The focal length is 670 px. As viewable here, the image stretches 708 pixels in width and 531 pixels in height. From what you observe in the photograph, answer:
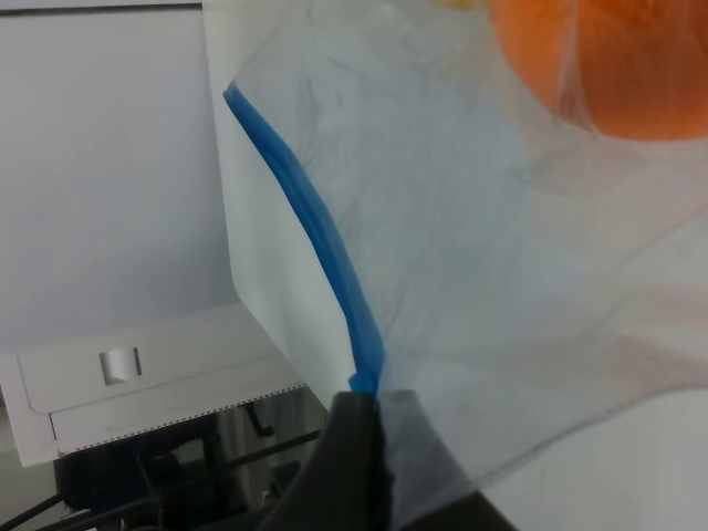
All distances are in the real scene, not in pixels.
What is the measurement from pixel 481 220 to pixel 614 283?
8.4 centimetres

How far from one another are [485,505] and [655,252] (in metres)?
0.190

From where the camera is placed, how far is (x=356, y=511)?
80 mm

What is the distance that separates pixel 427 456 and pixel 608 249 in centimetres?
19.4

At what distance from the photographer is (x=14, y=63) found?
727 millimetres

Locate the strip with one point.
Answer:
(321, 256)

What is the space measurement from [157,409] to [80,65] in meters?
0.923

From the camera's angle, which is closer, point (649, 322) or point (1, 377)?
point (649, 322)

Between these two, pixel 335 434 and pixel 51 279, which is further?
pixel 51 279

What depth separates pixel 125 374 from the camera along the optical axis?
1.441 meters

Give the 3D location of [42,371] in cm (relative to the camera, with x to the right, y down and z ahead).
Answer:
(-63.5, 21.2, 137.7)

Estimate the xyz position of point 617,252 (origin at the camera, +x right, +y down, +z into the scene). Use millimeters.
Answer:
(100, -5, 259)

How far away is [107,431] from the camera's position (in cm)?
147.1

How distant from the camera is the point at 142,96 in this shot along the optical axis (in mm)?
789

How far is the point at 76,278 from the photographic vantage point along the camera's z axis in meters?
0.857

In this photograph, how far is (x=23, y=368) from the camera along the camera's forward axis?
4.459 feet

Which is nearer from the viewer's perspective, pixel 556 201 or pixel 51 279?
pixel 556 201

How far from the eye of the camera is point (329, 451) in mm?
94
